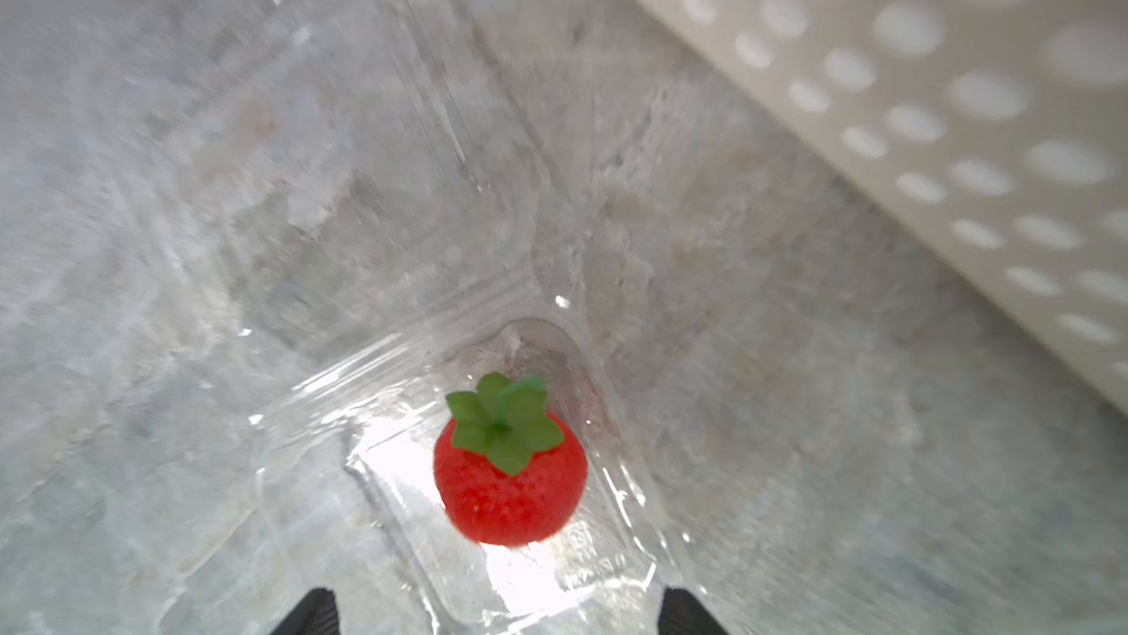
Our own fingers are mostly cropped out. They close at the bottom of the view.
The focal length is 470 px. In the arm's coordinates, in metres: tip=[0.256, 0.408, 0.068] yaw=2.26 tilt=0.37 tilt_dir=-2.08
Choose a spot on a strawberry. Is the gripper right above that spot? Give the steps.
Strawberry: at (510, 458)
Where the gripper would land: (523, 546)
Error right in the image ≈ -0.004 m
Error up in the image ≈ 0.022 m
Image right, in the arm's axes = (cos(yaw), sin(yaw)) = (cos(2.26), sin(2.26)) = (-0.636, 0.772)
Image up, in the arm's axes = (-sin(yaw), cos(yaw)) = (-0.772, -0.636)
Move = error right × image right + error up × image up = -0.004 × (-0.636, 0.772) + 0.022 × (-0.772, -0.636) = (-0.014, -0.017) m
Goal = tip + move = (0.256, 0.408) + (-0.014, -0.017) = (0.242, 0.391) m
Length of the move = √((-0.014)² + (-0.017)²) = 0.022 m
Lined up (within 0.02 m)? 0.022 ≥ 0.02, so no
